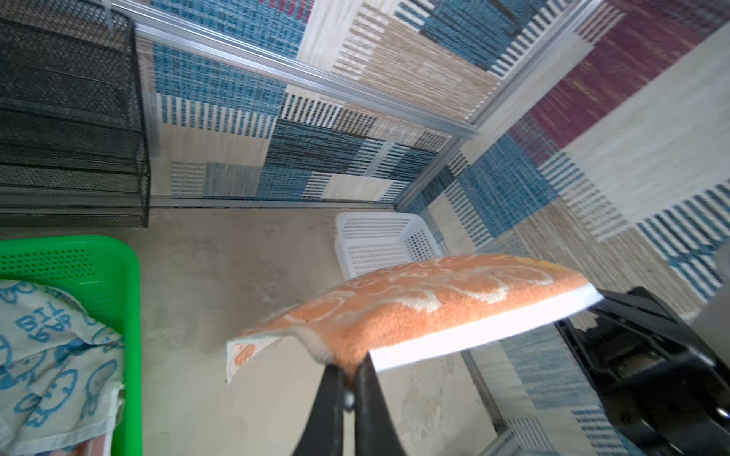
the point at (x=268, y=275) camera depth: 62.4 cm
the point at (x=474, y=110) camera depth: 73.4 cm
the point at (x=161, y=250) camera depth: 54.5 cm
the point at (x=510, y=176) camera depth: 70.1 cm
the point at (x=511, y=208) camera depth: 70.0 cm
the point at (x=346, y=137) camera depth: 68.6 cm
